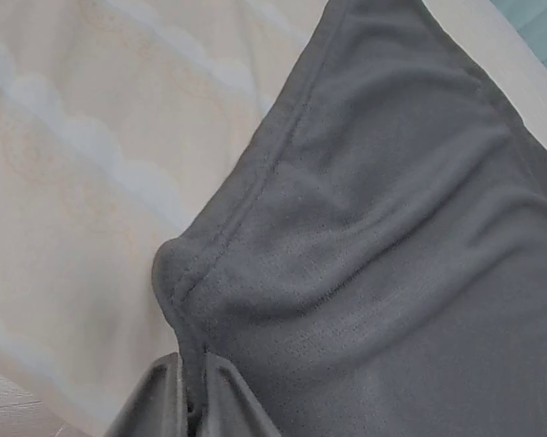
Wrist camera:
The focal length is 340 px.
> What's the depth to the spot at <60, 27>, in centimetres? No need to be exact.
11 centimetres.
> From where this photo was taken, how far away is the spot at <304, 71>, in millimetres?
187 millimetres.
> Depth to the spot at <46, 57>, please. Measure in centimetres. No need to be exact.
11 centimetres.
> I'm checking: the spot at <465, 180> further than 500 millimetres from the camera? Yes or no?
No.
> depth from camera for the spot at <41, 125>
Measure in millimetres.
100 millimetres.
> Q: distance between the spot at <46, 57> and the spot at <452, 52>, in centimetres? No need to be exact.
34 centimetres.
